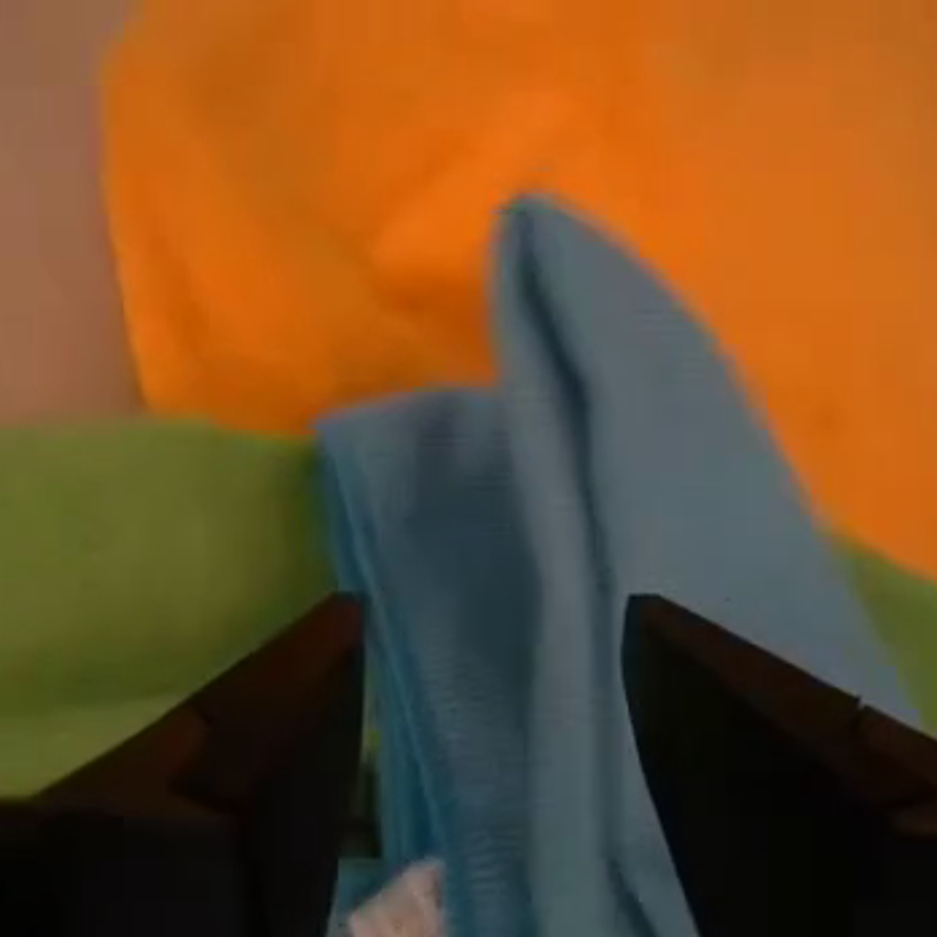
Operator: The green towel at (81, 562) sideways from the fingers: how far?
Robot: 7.9 cm left.
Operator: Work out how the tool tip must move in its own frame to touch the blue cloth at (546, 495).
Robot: 1.0 cm right, 0.3 cm up, 4.5 cm forward.
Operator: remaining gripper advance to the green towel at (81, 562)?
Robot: About 5.8 cm.
